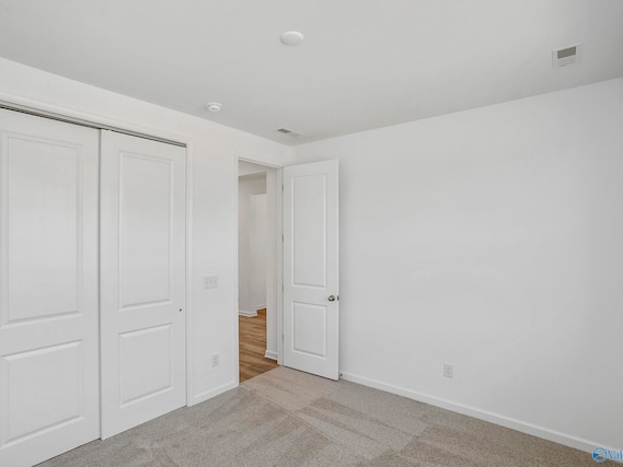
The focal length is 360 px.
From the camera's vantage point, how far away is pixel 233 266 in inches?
135

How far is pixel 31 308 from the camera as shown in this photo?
219 centimetres

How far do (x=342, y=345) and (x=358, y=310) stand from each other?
442mm

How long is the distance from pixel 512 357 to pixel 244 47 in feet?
9.55

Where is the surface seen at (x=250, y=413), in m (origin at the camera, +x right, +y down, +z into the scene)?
(-0.51, 1.50, 2.95)

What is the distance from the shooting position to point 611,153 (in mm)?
2497

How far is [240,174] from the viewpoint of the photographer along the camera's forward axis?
5985 mm

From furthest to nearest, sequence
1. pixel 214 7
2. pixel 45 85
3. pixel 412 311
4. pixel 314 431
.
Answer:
pixel 412 311 > pixel 314 431 > pixel 45 85 > pixel 214 7

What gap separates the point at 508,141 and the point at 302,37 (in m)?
1.89

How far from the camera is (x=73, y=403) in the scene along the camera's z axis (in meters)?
2.37

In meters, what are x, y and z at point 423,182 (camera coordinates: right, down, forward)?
(1.01, -0.47, 3.28)

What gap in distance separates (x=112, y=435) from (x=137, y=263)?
1.26 meters

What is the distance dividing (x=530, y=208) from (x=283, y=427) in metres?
2.53

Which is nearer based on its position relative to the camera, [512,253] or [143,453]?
[143,453]

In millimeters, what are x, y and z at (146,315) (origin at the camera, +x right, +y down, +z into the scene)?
(-1311, 650, 2771)

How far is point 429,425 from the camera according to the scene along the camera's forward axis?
2.83m

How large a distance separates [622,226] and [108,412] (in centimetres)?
378

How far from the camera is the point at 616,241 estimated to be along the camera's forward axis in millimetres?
2478

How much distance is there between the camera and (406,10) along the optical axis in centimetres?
169

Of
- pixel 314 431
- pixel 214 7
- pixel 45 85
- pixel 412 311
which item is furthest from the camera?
pixel 412 311

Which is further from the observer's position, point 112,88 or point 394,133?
point 394,133

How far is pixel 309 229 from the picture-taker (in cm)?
384

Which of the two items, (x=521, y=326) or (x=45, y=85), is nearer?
(x=45, y=85)
